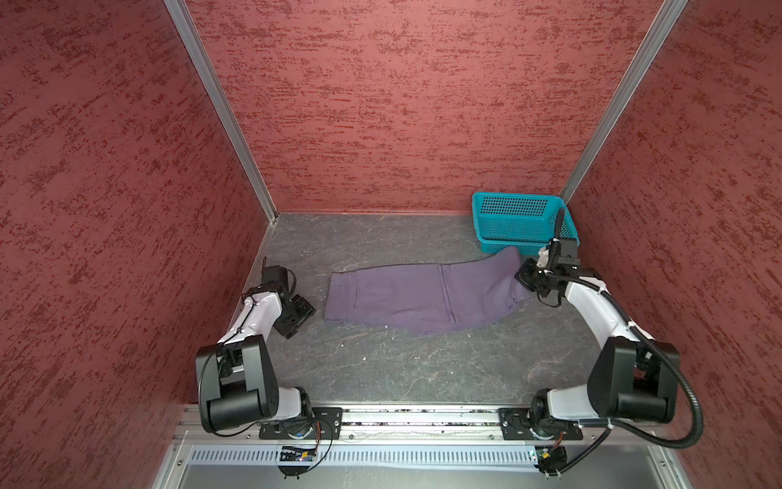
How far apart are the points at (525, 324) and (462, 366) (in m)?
0.25
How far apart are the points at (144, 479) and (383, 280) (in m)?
0.74
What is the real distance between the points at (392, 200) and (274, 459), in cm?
90.0
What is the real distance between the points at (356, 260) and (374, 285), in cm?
14.0
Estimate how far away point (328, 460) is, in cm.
71.1
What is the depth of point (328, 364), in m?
0.85
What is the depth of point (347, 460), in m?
0.71
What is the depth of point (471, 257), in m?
1.11
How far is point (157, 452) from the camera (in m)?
0.69
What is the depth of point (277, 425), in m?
0.68
